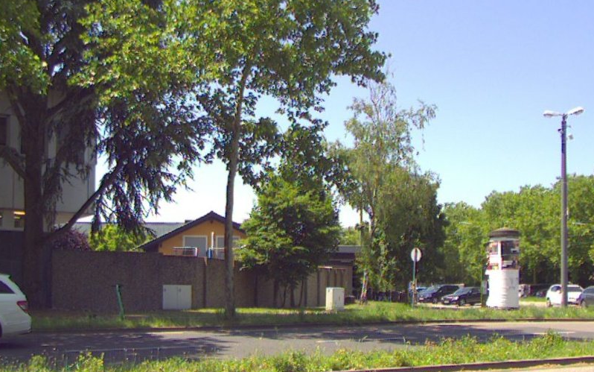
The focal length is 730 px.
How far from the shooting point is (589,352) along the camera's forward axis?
14.1 meters

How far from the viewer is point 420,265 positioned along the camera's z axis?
155ft

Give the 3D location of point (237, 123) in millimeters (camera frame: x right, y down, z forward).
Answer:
(-1728, -1672, 20705)

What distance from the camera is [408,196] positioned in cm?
4629

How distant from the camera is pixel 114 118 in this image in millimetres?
21400

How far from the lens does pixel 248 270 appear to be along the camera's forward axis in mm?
37291

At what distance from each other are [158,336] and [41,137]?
14.9 meters

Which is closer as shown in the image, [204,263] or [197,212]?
[204,263]

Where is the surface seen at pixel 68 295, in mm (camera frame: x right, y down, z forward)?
(-9152, 4148, 28191)

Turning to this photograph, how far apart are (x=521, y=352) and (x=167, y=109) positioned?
43.9ft

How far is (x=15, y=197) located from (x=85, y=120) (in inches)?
191

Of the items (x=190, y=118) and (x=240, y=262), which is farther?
(x=240, y=262)

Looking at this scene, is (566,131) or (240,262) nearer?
(240,262)

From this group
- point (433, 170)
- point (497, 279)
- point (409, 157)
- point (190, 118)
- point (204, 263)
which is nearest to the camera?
point (190, 118)

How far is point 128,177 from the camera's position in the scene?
2516 centimetres

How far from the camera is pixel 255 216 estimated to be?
35.5m

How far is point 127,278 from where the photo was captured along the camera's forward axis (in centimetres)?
2982

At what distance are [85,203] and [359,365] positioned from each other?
20.0 meters

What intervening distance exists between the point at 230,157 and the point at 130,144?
5069mm

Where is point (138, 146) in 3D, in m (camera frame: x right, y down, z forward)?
(-5.28, -1.28, 24.12)

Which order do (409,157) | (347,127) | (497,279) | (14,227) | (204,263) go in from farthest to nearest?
(347,127) → (409,157) → (497,279) → (204,263) → (14,227)

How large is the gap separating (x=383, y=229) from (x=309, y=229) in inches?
441

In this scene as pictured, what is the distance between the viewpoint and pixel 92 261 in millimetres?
28905
